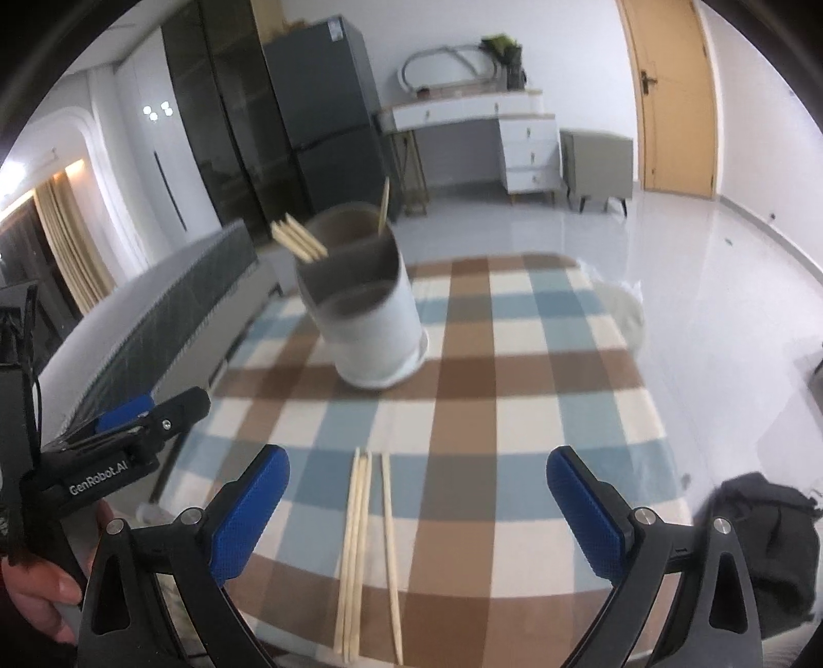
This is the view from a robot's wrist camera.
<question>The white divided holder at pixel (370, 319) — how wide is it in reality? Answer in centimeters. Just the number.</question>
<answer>10.3</answer>
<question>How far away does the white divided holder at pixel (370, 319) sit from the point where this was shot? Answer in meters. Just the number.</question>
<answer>0.288</answer>
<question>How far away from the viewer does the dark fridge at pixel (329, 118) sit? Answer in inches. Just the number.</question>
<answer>52.3</answer>
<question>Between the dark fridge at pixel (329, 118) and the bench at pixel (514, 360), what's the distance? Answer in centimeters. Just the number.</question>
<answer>174.9</answer>
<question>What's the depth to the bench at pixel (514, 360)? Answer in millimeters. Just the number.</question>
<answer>347</answer>
